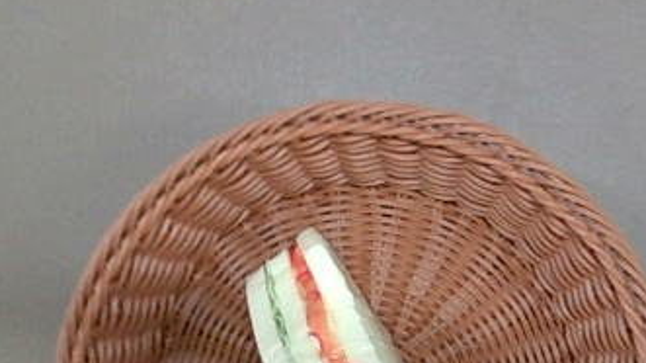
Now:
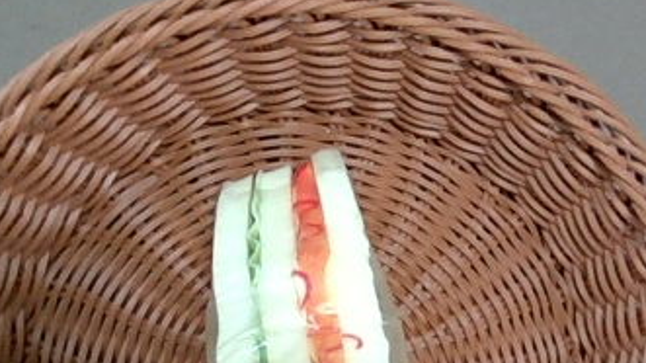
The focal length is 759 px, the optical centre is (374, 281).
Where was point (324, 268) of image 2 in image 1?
[327, 324]
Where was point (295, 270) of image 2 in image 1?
[309, 332]
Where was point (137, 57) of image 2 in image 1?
[156, 223]
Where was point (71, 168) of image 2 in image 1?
[143, 307]
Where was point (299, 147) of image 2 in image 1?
[289, 228]
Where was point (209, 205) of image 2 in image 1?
[244, 292]
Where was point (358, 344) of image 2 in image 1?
out of view
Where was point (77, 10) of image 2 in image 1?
[104, 189]
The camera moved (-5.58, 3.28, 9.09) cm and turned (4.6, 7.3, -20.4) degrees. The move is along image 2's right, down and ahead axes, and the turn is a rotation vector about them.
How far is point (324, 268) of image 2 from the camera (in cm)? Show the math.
Match in image 1: (327, 324)
Lens distortion: small
Without the rotation = (327, 324) rotated by (-4.6, -7.3, 20.4) degrees = (207, 349)
Shift in x = 207 - 324 = -117 px
Pixels from centre = 207 - 374 = -167 px
Depth = (focal length * move right - pixels from centre * move ahead) / shift = (759 * (-5.58) - (-167) * 9.09) / (-117) = (-4235.22 - (-1518.03)) / (-117) = -2717.19 / (-117) = 23.2 cm
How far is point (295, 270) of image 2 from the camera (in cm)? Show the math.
Match in image 1: (309, 332)
Lens distortion: small
Without the rotation = (309, 332) rotated by (-4.6, -7.3, 20.4) degrees = (186, 350)
Shift in x = 186 - 295 = -109 px
Pixels from centre = 186 - 374 = -188 px
Depth = (focal length * move right - pixels from centre * move ahead) / shift = (759 * (-5.58) - (-188) * 9.09) / (-109) = (-4235.22 - (-1708.92)) / (-109) = -2526.3 / (-109) = 23.2 cm
